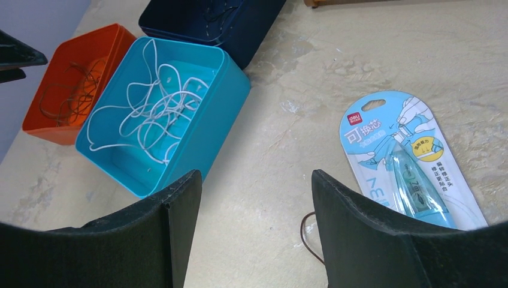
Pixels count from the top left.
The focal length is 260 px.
1. If I push the correction-tape pack from its left side, will it move away from the centre or toward the centre of the photo?
away from the centre
2. In a horizontally flipped print of this photo, which half, left or right, should you tell a friend to check for the correction-tape pack?
left
